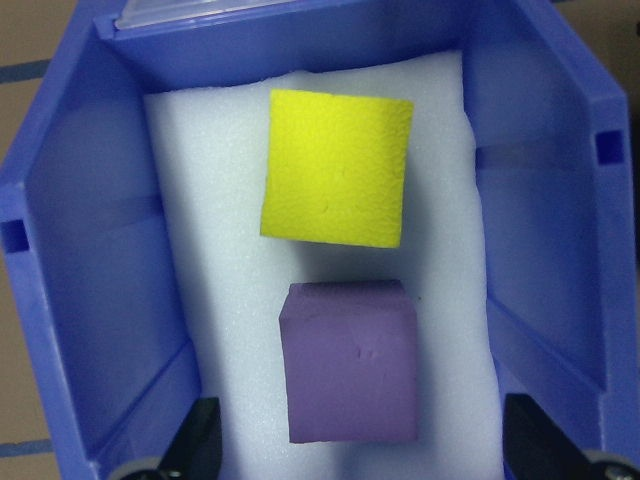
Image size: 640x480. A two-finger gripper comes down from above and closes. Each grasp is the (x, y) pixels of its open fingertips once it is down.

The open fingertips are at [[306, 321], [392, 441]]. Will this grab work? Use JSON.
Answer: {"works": false, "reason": "finger_hits_object"}

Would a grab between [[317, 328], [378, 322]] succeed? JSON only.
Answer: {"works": false, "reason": "too_narrow"}

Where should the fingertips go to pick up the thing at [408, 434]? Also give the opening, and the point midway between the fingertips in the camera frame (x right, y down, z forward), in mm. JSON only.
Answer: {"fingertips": [[270, 356], [429, 348]], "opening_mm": 81, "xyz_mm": [13, 57, 234]}

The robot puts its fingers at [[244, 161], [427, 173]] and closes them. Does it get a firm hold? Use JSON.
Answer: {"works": true}

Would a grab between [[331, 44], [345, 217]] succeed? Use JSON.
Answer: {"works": false, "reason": "finger_hits_object"}

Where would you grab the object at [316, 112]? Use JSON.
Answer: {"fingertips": [[252, 165], [418, 178]]}

